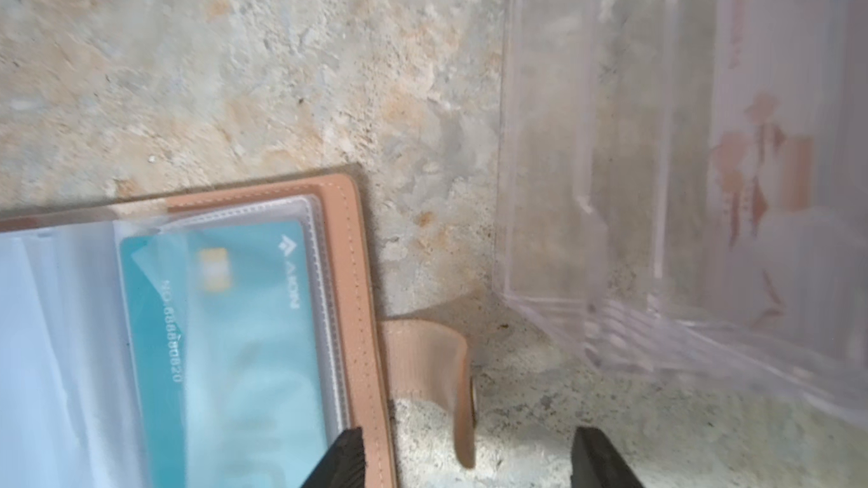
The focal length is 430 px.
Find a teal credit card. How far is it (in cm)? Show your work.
Pixel: (215, 284)
Endpoints: (140, 400), (320, 380)
Size in the image = √((320 - 140)² + (400 - 380)²) = 181 px
Physical size ≈ 5.6 cm
Distance = focal length · physical size / size in the image = 430 · 5.6 / 181 = 13.3 cm
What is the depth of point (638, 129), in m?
0.118
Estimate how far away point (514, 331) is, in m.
0.124
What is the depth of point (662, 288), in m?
0.119
